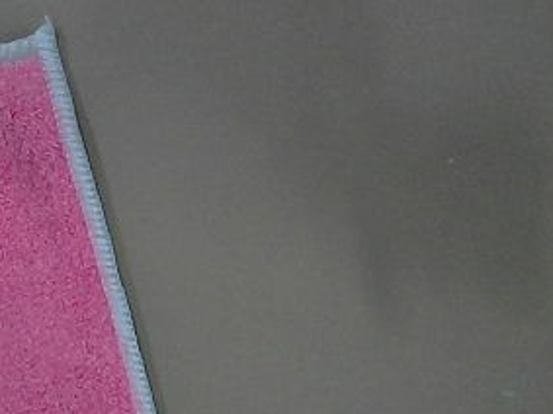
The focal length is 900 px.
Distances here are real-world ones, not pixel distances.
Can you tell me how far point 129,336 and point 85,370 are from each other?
2.1 centimetres

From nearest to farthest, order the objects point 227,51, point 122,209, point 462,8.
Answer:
point 462,8 < point 227,51 < point 122,209

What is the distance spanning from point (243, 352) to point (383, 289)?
47mm

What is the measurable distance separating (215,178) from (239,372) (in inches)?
2.32

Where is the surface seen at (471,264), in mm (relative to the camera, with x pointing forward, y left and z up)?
(249, -50, -15)

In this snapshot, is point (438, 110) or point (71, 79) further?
point (71, 79)

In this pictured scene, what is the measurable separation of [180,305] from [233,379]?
0.027 metres

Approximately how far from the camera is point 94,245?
281 millimetres

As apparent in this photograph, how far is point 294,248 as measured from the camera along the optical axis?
0.263 m

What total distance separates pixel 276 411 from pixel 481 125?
102 mm

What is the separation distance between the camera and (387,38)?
244 millimetres

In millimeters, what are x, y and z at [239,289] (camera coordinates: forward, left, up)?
(270, 11, -25)

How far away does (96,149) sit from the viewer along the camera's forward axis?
0.277 m

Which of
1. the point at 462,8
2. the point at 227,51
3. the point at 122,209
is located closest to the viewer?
the point at 462,8

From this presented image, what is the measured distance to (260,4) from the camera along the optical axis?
252 mm

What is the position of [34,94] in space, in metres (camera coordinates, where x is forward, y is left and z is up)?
(0.276, 0.076, 0.035)

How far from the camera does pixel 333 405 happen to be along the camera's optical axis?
0.268 m

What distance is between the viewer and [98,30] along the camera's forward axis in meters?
0.268

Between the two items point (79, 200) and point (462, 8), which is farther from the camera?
point (79, 200)

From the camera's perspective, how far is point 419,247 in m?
0.252

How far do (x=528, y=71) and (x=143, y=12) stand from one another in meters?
0.107

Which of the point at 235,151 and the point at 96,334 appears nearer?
the point at 235,151

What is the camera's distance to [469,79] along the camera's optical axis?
0.240 meters
